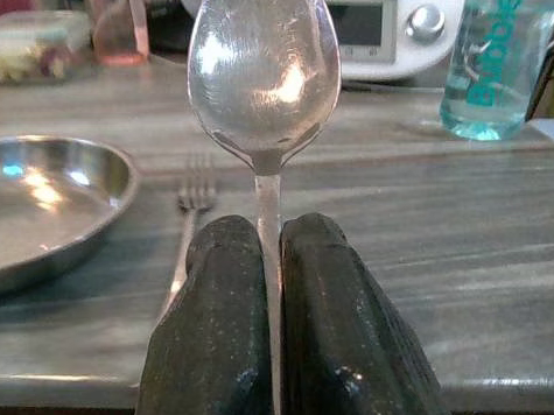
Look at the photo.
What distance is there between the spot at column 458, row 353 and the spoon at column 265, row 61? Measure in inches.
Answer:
6.1 inches
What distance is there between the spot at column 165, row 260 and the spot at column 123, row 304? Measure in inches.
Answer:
1.5 inches
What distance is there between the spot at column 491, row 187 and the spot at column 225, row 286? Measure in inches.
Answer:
12.7 inches
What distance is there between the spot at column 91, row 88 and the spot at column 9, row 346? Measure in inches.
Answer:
15.9 inches
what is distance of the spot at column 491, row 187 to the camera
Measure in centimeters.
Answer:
34.8 centimeters
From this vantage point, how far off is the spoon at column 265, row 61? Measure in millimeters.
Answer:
124 millimeters
